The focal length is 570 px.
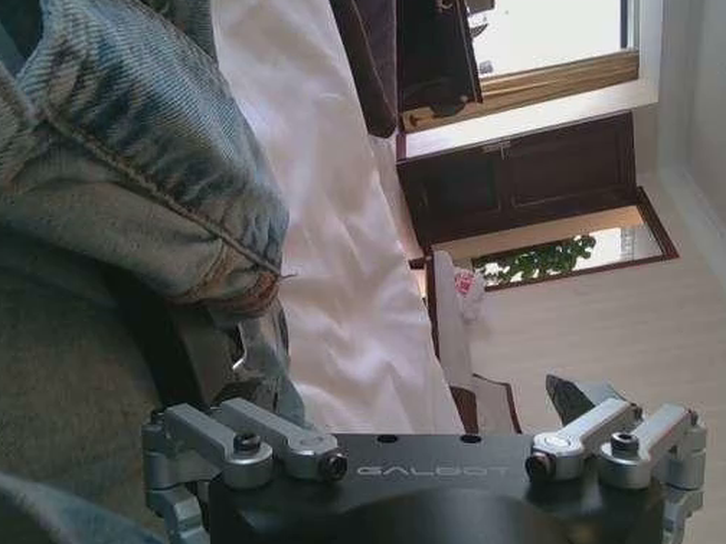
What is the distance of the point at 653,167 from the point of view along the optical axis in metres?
4.890

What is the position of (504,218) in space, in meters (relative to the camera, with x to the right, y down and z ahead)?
(1.294, -0.494, 5.075)

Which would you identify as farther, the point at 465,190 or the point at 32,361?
the point at 465,190

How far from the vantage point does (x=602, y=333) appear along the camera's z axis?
13.239ft

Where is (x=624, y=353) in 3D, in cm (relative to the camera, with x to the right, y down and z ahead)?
(182.6, 56.9, 386.3)

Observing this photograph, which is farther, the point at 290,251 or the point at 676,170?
the point at 676,170

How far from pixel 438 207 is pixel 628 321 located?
196.3 centimetres

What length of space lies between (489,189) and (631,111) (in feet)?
4.364

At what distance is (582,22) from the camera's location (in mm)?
5032

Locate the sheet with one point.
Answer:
(339, 268)

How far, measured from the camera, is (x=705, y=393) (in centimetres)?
349.7

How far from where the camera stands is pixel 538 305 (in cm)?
438.0

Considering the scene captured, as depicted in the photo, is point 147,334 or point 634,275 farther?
point 634,275

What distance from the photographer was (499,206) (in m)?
5.100

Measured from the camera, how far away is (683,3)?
12.753 ft

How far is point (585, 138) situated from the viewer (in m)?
4.638

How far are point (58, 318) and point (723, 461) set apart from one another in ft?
12.732

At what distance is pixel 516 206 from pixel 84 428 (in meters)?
5.128
